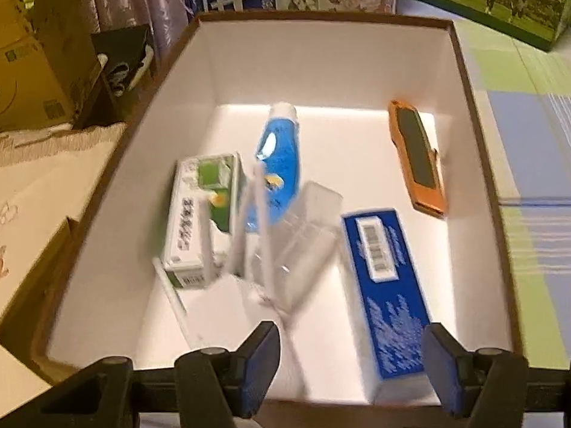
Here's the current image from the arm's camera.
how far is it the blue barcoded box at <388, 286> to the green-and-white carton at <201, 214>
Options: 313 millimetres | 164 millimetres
164 millimetres
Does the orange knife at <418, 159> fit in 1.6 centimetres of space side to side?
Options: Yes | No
No
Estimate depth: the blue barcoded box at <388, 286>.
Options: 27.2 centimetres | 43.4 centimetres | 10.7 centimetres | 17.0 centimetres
27.2 centimetres
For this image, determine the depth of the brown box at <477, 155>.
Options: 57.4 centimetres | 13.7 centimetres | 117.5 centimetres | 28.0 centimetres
28.0 centimetres
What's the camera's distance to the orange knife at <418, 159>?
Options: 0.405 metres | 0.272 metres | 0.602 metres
0.405 metres
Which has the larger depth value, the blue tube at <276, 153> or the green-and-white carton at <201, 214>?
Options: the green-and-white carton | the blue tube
the blue tube
